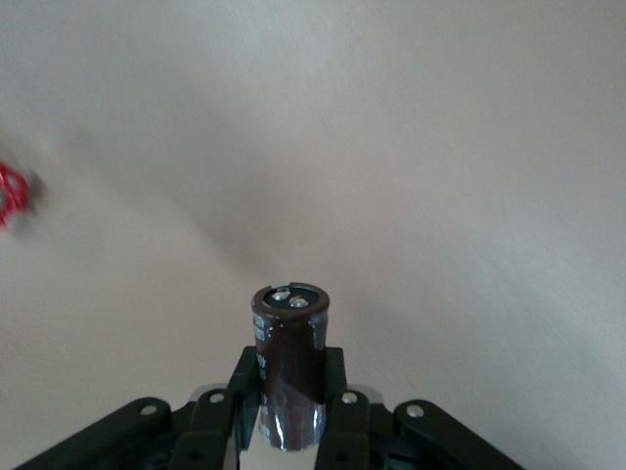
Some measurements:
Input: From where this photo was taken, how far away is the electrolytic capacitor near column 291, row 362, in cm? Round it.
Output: 14 cm.
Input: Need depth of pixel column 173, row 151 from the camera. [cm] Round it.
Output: 24 cm.
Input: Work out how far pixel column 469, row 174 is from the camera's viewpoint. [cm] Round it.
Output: 23 cm.
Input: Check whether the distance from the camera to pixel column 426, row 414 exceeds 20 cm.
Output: No.
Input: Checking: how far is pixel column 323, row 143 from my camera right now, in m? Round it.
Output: 0.23 m.
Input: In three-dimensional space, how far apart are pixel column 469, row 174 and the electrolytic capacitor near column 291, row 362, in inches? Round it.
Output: 6 in.
